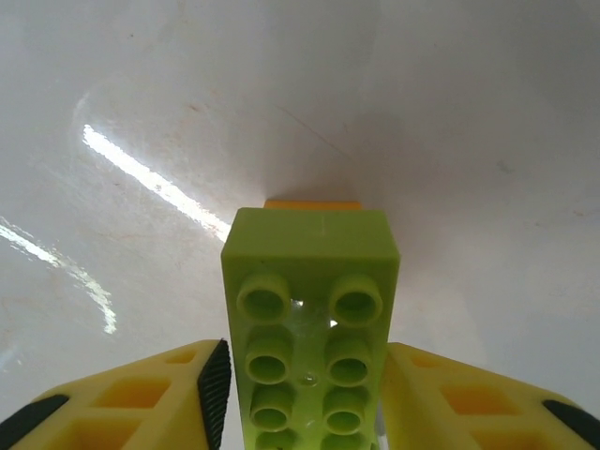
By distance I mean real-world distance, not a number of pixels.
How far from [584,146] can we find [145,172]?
13.7 centimetres

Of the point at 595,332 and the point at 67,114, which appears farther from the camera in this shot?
the point at 595,332

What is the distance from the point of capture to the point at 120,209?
0.418 feet

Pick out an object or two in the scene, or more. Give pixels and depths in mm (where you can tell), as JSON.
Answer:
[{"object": "lime-green lego brick", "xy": [309, 318], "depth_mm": 72}, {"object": "orange brick", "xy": [312, 203]}]

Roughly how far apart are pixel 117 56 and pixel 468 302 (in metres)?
0.144

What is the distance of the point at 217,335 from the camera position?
0.154m

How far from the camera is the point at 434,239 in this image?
0.417 ft

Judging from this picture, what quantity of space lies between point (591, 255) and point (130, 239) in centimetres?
16.3

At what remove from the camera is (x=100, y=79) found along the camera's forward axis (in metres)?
0.107

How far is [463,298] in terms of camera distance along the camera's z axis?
0.453 feet

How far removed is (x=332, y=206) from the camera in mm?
120

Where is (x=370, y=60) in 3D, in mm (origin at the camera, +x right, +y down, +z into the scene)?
(20, -46, 101)

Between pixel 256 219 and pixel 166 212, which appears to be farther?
pixel 166 212

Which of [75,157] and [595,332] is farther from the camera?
[595,332]

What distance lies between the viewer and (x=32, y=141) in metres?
0.117

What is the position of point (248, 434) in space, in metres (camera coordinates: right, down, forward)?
(-0.012, 0.051, 0.090)

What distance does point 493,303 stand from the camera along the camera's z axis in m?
0.139

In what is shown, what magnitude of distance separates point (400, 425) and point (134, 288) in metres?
0.111
